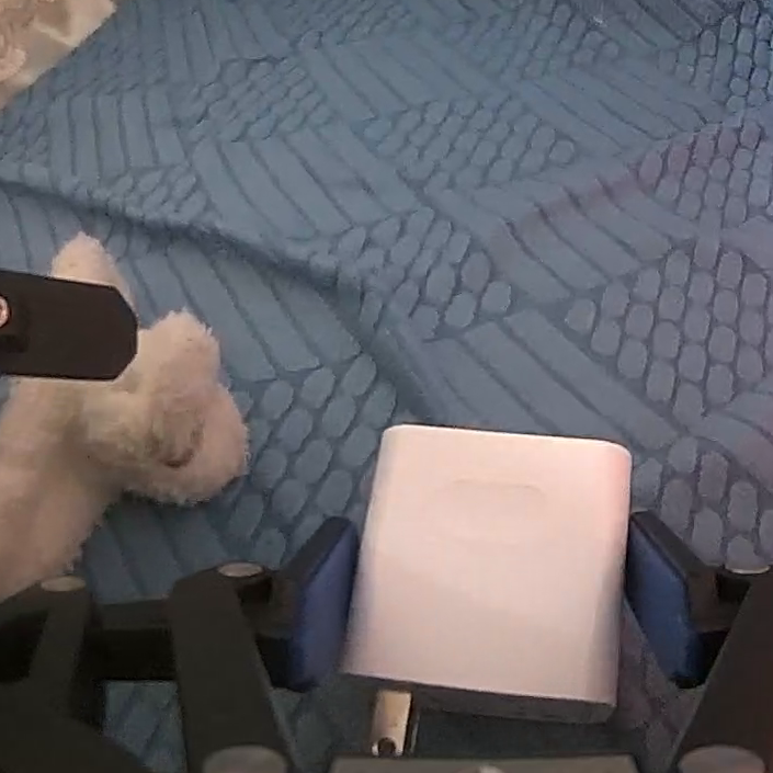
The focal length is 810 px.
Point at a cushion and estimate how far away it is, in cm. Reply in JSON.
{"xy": [529, 46], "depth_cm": 34.0}
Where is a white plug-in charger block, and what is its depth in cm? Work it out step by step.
Pixel: (490, 561)
Endpoints: (360, 549), (623, 574)
Size in pixels = √((623 - 360)² + (574 - 549)²) = 264 px
True size ≈ 3.9 cm
Distance from the camera = focal length · true size / size in pixels = 810 · 3.9 / 264 = 12.0 cm
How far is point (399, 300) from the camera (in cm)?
24.3
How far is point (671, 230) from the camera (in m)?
0.27
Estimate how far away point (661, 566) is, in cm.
10.6
